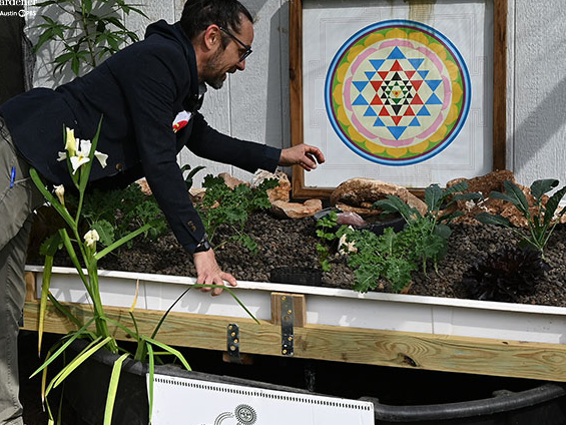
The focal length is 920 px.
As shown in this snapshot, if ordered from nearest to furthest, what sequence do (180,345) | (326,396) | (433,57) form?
(326,396), (180,345), (433,57)

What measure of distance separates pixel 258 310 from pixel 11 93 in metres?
2.05

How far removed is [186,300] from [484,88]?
5.16 feet

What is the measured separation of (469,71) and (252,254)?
1222 millimetres

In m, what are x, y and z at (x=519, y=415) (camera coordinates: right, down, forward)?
(0.65, 0.56, 2.53)

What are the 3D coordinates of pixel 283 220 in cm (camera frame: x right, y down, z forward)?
(0, 3, 377)

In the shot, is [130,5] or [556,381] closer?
[556,381]

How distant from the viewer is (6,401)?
3.17 m

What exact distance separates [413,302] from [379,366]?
59 cm

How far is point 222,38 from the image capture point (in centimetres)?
293

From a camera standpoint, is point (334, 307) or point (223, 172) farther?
point (223, 172)

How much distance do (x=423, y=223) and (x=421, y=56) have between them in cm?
110

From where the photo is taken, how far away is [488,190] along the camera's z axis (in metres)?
3.68

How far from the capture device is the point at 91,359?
2.96 m

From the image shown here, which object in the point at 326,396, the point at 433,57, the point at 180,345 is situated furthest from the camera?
the point at 433,57

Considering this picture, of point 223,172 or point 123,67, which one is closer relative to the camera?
point 123,67

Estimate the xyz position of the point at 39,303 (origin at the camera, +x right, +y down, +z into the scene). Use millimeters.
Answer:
(-835, 311, 3195)

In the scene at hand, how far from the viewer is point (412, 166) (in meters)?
3.94

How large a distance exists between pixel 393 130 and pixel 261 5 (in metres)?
0.82

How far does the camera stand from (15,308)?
3.17m

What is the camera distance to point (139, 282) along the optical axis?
10.1 feet

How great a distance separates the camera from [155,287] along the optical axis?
3049mm

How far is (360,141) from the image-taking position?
3.99 meters
